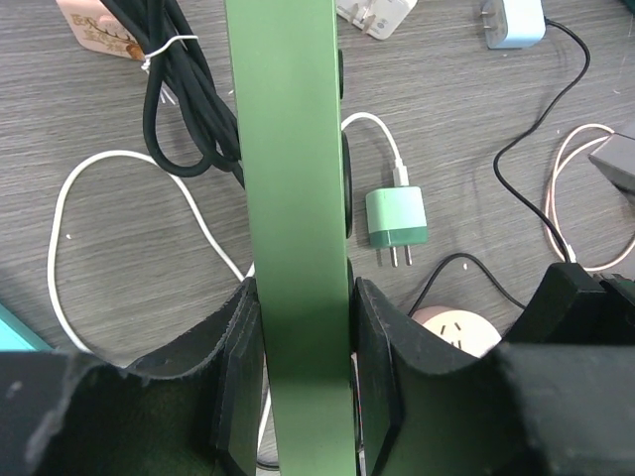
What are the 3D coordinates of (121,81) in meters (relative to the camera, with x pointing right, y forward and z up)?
(-0.137, 0.267, 0.110)

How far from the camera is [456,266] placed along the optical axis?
0.34 meters

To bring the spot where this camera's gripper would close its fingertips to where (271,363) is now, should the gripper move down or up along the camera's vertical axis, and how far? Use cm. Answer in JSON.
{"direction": "down", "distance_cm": 2.2}

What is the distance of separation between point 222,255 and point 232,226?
0.87 inches

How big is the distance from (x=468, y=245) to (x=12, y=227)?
0.34 meters

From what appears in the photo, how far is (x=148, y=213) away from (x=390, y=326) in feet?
0.73

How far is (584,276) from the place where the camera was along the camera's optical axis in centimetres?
14.2

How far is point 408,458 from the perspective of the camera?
6.7cm

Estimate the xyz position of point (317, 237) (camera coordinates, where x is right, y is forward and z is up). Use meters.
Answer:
(0.000, 0.112, 0.001)

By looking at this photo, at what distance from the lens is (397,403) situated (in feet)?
0.23

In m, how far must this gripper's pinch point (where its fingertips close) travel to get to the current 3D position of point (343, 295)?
0.03

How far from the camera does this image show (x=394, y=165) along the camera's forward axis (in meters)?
0.33

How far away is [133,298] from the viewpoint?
10.30 inches

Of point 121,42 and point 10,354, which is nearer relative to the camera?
point 10,354

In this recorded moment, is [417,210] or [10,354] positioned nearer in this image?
[10,354]

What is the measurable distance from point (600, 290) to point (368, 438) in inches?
3.87

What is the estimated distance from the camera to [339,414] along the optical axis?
0.13 meters

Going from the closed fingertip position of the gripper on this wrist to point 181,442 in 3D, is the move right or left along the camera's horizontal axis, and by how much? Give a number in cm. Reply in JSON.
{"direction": "left", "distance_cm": 1.7}

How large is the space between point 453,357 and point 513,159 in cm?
34.2

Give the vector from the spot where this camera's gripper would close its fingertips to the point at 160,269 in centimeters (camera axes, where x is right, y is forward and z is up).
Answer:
(-10.6, 11.8, -0.2)

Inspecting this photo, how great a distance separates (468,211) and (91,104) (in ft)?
1.00

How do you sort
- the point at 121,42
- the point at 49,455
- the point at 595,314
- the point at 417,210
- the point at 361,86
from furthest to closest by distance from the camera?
the point at 361,86 > the point at 417,210 > the point at 121,42 > the point at 595,314 > the point at 49,455

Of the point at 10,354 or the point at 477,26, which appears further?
the point at 477,26

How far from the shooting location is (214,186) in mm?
282

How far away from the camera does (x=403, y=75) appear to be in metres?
0.33

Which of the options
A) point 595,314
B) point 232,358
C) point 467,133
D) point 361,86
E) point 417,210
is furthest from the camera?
point 467,133

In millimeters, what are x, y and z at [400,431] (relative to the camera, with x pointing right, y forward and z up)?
(14, 69, -34)
